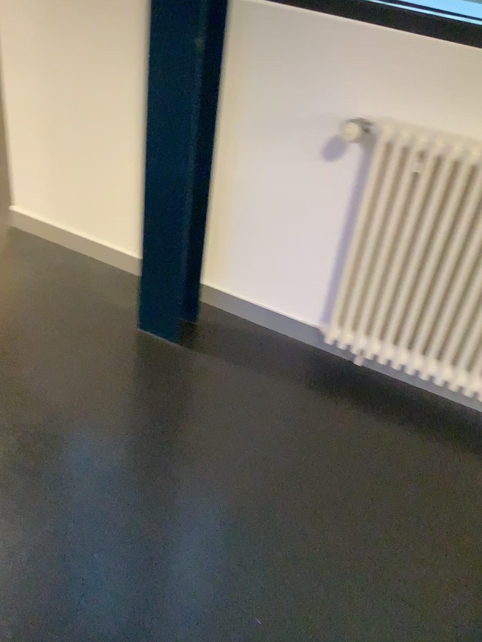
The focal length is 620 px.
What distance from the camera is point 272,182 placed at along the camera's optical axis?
199 centimetres

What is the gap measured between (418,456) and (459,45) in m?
1.14

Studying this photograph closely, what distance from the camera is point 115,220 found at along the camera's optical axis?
7.90 feet

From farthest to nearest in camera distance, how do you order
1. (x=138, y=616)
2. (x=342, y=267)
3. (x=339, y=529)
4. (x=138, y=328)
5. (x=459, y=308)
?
(x=138, y=328) → (x=342, y=267) → (x=459, y=308) → (x=339, y=529) → (x=138, y=616)

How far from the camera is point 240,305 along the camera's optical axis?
2305 mm

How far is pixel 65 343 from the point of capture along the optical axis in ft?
6.72

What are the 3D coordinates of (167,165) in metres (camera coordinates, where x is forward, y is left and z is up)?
(1.84, 0.22, 0.46)

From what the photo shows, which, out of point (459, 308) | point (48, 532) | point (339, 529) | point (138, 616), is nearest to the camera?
point (138, 616)

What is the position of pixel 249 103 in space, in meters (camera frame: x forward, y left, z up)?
(1.89, -0.03, 0.67)

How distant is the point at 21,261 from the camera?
2.43 metres

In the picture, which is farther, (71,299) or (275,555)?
(71,299)

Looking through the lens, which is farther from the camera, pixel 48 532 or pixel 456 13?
pixel 456 13

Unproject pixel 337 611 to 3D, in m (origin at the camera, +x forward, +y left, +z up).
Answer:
(1.42, -0.22, -0.66)

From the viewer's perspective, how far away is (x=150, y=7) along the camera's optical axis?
1784 millimetres

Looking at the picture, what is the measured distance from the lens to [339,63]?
1.70 meters

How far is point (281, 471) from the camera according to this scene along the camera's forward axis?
173 cm

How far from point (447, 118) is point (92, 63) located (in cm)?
121

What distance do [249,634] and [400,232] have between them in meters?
1.12

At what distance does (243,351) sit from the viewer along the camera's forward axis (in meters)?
2.14

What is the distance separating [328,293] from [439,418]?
0.54m

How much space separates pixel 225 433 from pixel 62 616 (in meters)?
0.65

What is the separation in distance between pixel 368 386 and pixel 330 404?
0.18m

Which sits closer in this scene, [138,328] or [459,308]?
[459,308]
